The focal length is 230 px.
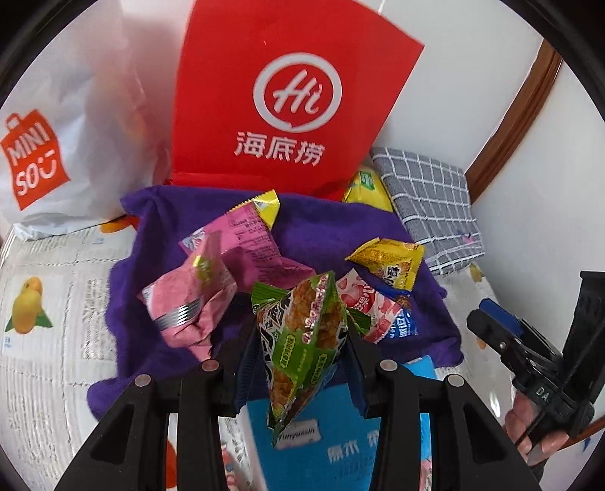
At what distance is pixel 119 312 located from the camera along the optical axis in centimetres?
12.6

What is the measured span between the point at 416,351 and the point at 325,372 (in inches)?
6.29

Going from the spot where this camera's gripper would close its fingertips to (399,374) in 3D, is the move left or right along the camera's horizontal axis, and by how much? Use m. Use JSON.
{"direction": "right", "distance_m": 0.036}

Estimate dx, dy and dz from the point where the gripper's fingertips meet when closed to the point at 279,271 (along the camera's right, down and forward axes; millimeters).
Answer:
(-14, -28, 47)

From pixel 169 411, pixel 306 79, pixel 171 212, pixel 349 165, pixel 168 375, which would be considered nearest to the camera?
pixel 169 411

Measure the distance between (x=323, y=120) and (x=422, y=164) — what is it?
11.26 inches

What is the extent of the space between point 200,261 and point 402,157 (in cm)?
38.8

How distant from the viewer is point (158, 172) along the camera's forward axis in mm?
223

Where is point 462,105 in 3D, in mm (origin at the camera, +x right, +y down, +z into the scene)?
(345, -332, 312)

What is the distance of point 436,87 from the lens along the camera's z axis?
0.278 meters

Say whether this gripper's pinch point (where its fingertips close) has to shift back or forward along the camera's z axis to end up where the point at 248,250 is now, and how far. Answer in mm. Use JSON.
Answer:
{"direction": "forward", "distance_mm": 36}

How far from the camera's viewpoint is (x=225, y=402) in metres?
0.063

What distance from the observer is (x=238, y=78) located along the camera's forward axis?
148 millimetres

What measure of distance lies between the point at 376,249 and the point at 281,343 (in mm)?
204

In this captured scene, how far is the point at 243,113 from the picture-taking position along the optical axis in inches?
7.10

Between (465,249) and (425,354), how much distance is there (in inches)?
11.72

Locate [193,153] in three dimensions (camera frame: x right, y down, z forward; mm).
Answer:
(-106, -111, 200)

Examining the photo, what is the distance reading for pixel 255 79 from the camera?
0.504ft

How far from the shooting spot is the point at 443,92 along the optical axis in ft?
0.941

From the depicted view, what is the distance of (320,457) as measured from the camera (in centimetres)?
9.5

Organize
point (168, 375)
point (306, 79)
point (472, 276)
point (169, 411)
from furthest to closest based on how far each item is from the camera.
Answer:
point (472, 276)
point (306, 79)
point (168, 375)
point (169, 411)

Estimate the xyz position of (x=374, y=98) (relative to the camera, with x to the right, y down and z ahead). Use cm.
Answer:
(8.0, -17.4, 19.1)

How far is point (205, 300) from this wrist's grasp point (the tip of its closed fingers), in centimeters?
5.5

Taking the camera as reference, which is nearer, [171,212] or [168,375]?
[168,375]

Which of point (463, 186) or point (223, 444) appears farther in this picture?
point (463, 186)

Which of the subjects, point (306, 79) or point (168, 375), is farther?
point (306, 79)

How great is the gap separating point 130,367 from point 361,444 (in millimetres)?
153
